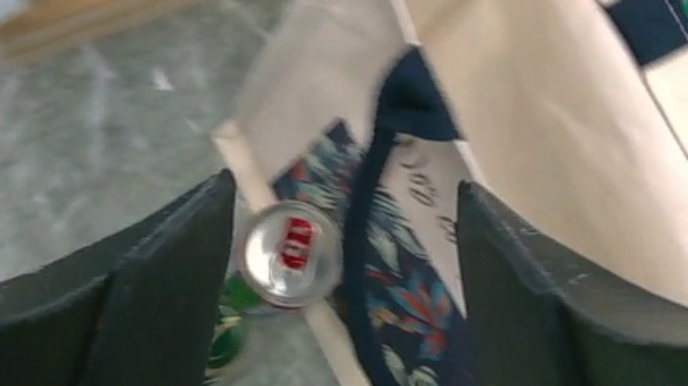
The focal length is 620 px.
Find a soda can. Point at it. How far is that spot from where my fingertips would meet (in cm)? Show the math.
Where the fingertips would meet: pixel (343, 193), depth ≈ 14.9 cm
Soda can: pixel (291, 242), depth ≈ 30.2 cm
Ahead = object depth − fingertip depth = 30.2 − 14.9 = 15.3 cm
Right of the fingertips ≈ -3.1 cm
Down from the fingertips ≈ 4.2 cm
Straight-line distance = √(ahead² + right² + down²) = √(15.3² + (-3.1)² + 4.2²) = 16.2 cm
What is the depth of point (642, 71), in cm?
30.0
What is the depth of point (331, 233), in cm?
31.3
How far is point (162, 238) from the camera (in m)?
0.10
